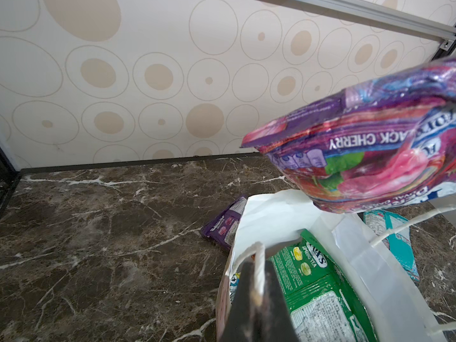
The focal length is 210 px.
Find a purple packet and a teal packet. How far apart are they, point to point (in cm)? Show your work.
Purple packet: pixel (220, 228), depth ≈ 45.6 cm
Teal packet: pixel (381, 220), depth ≈ 57.1 cm
Offset in the image plane ≈ 41.3 cm
Depth offset = 57.1 − 45.6 = 11.5 cm
Distance = √(offset in the image plane² + depth offset²) = √(41.3² + 11.5²) = 42.9 cm
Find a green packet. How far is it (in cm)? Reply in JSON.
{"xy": [328, 314], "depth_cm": 24.1}
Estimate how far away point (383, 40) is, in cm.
62.5
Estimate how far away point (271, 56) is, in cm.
54.0
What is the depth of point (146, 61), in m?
0.447
